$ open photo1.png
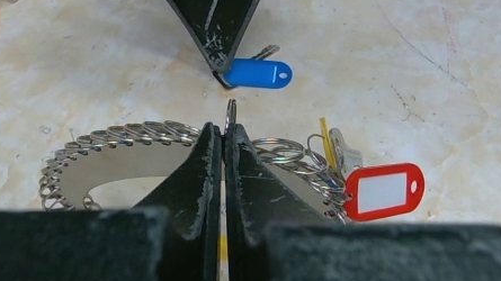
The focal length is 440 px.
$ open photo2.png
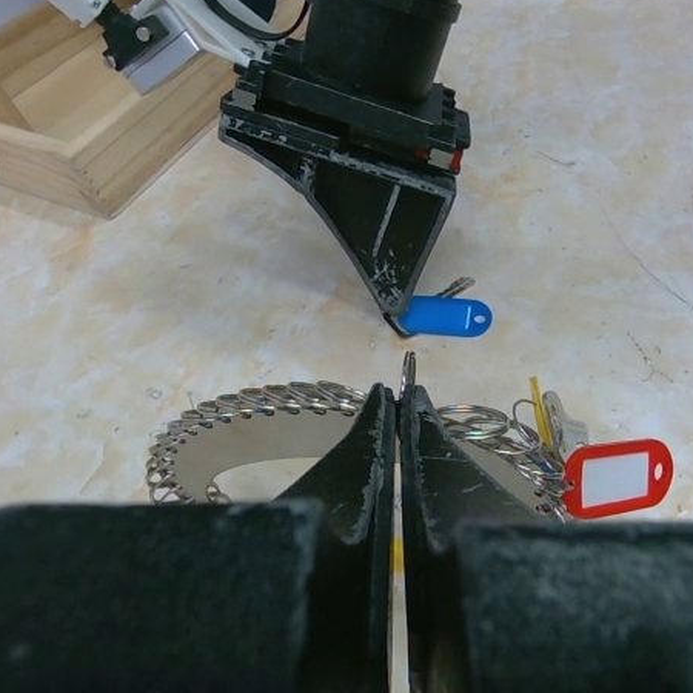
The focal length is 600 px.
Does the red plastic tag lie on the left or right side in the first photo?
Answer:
right
